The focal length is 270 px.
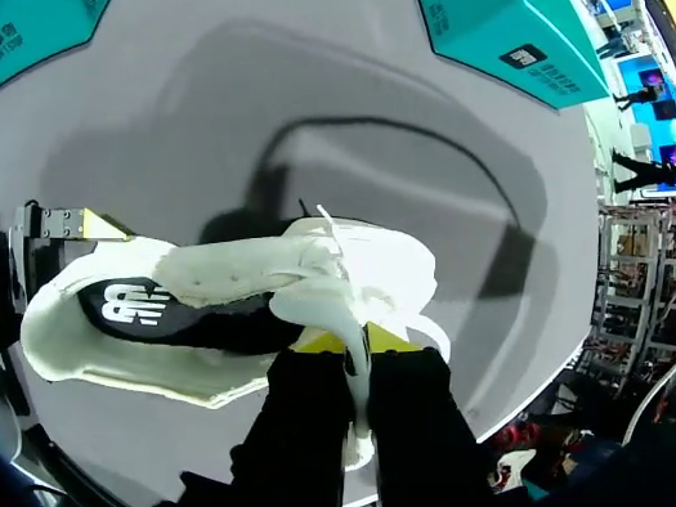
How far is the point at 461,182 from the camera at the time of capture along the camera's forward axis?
0.277 metres

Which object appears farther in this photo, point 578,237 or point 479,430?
point 578,237

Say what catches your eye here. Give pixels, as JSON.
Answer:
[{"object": "white tongue", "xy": [344, 314]}]

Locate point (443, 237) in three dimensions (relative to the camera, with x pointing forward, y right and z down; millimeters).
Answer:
(274, 112, -16)

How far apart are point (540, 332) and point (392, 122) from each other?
1.477 feet

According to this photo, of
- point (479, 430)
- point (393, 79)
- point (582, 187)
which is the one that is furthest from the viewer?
point (582, 187)

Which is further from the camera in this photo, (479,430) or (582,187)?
(582,187)

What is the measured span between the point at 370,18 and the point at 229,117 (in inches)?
7.70

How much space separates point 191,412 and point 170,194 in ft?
0.649

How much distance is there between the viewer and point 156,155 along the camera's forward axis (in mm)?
173

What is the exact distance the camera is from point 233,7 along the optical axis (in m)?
0.170

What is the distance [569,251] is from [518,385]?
11.30 inches

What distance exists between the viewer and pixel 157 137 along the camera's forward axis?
0.562 feet

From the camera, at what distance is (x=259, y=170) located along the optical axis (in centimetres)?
20.5

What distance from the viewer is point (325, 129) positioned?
219 millimetres

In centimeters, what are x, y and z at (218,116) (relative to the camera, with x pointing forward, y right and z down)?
(18.7, -10.0, -10.8)

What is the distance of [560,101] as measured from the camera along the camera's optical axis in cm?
31.9

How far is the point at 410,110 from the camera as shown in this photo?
0.246 m
